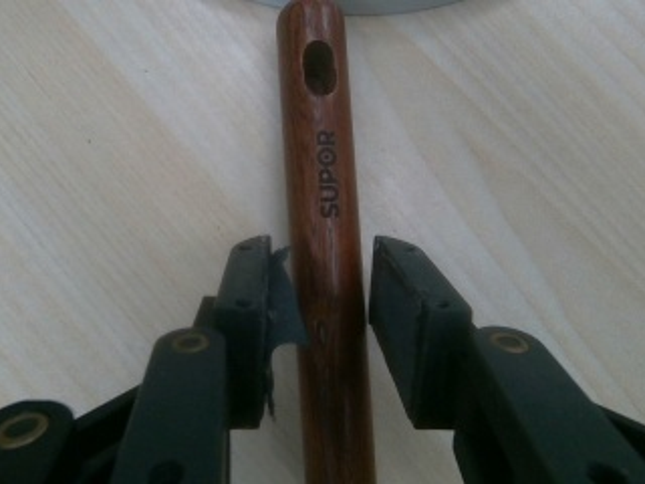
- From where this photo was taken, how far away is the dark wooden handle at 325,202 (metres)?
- 0.096 m
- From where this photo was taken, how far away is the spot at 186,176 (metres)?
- 0.124 m
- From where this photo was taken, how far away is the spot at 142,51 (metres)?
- 0.124 m
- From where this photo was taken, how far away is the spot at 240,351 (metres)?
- 0.072 m
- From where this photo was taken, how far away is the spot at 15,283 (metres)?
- 0.116 m
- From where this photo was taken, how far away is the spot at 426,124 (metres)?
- 0.133 m
